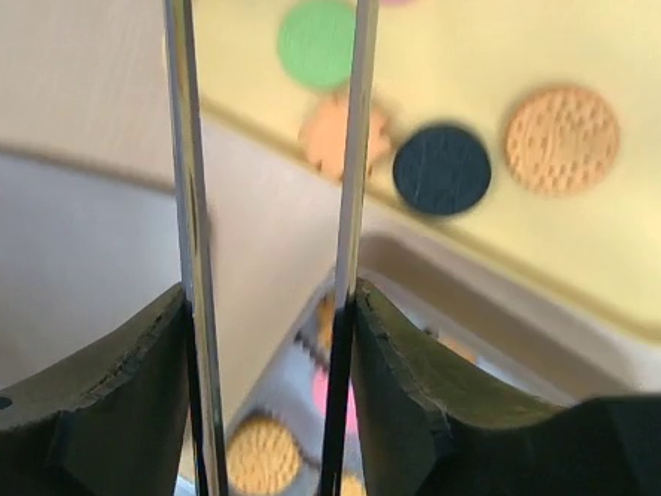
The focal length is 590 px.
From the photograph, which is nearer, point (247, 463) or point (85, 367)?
point (85, 367)

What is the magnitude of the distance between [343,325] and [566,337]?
8.40 inches

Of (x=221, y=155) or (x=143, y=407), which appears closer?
(x=143, y=407)

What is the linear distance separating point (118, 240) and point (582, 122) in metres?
0.271

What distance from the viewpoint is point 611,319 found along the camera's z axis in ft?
0.961

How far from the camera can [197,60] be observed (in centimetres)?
30.8

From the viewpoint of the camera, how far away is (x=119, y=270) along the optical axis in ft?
1.224

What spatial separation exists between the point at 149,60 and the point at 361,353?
0.273 metres

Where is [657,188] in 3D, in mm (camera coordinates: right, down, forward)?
(147, -27, 272)

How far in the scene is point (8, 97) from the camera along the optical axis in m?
0.352

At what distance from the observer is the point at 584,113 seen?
0.260 m

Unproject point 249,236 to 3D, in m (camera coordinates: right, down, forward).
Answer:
(-0.048, -0.007, 0.342)

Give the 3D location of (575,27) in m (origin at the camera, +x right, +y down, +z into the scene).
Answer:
(0.107, -0.096, 0.258)

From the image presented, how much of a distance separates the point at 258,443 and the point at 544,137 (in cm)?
23.5

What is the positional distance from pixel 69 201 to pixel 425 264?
0.743ft

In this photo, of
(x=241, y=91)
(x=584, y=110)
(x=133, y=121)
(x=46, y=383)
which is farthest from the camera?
(x=133, y=121)

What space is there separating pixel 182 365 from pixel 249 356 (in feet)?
0.859

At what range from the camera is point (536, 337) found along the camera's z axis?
0.309 metres

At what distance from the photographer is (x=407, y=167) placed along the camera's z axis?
0.287 metres

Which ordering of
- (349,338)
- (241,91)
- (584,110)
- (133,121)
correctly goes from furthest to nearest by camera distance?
(133,121) > (241,91) > (584,110) > (349,338)

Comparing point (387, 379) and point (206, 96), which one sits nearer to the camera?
point (387, 379)

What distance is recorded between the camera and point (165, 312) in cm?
11.6

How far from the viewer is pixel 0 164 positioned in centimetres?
37.2
